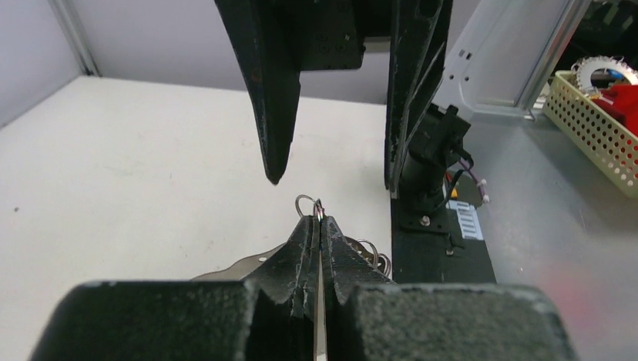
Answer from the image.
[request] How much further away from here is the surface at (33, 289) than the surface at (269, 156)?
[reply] 0.211 metres.
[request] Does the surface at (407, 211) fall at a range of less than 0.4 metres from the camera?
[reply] No.
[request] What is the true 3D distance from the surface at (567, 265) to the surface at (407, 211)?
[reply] 0.221 metres.
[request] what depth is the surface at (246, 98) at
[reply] 0.705 metres.
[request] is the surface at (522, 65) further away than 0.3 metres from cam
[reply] Yes.
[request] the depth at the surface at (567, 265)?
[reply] 0.436 metres.
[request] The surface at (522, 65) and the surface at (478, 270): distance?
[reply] 0.483 metres.
